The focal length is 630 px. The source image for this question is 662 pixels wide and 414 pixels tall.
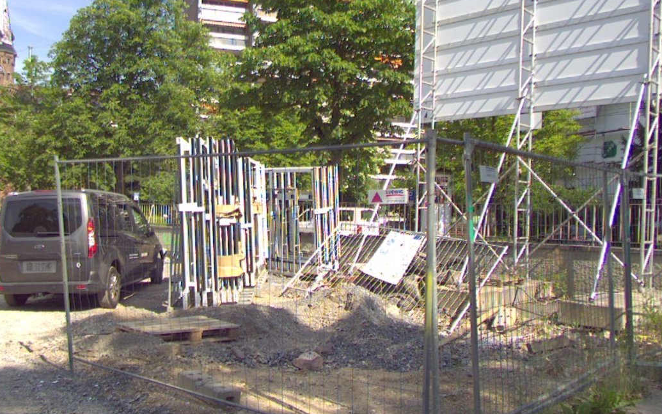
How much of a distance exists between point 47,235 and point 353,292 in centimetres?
450

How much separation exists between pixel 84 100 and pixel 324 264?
18964mm

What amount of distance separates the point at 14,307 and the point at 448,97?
940 cm

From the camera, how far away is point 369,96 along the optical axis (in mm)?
19423

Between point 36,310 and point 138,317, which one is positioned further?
point 36,310

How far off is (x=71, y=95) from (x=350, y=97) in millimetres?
14149

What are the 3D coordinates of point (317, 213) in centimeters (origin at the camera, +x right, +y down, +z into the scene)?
(-32, 13, 1421)

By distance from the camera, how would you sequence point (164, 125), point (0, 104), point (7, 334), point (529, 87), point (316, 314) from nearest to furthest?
point (7, 334) < point (316, 314) < point (529, 87) < point (164, 125) < point (0, 104)

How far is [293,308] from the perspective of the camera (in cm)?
867

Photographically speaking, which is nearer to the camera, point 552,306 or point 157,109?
point 552,306

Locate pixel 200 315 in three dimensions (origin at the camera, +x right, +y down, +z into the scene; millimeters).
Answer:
(-1593, 1283, 7591)

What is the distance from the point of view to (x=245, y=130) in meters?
44.1

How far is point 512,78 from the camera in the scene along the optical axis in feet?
44.0

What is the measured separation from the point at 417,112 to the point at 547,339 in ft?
24.8

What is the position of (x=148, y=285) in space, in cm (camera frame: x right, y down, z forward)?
(-356, 148, 1198)

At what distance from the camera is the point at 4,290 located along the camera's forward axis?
874cm

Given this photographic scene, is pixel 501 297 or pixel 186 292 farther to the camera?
pixel 501 297

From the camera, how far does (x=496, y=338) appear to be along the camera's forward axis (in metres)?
8.82

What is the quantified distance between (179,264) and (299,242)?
23.7 feet

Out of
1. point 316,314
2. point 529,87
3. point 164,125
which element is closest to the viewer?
point 316,314

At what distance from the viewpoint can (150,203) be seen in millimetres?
4916

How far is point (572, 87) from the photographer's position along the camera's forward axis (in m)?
12.4

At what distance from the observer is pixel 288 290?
12035 millimetres
